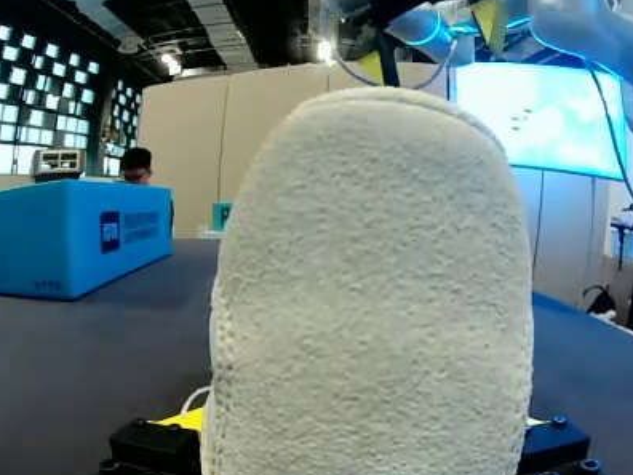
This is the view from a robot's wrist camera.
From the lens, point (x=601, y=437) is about 10.9cm away.
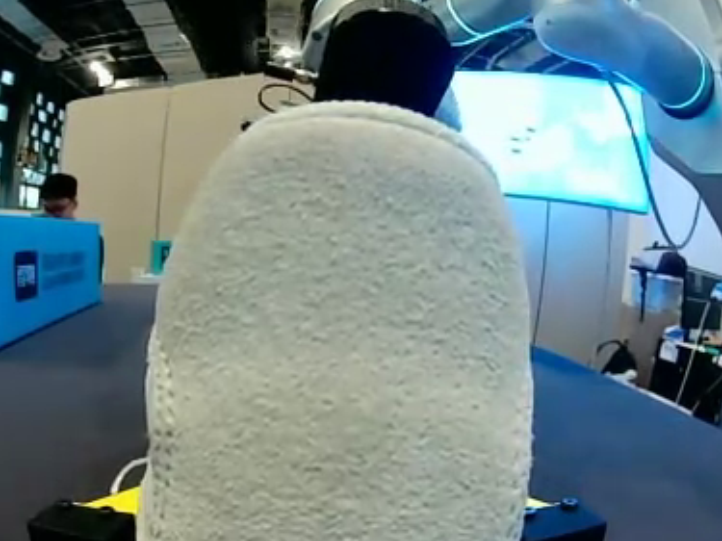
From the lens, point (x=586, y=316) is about 245.3cm away.
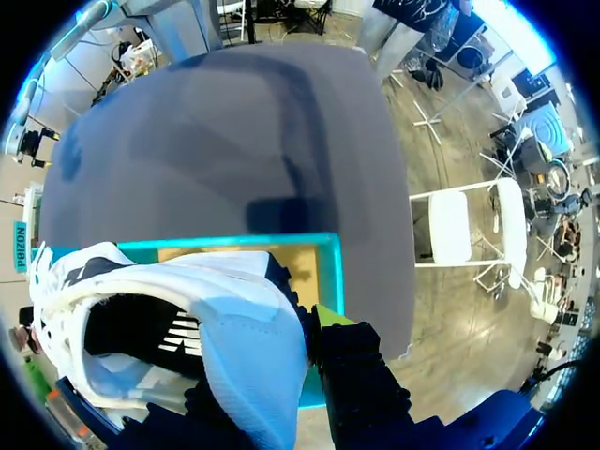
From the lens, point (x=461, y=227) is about 82.2cm away.
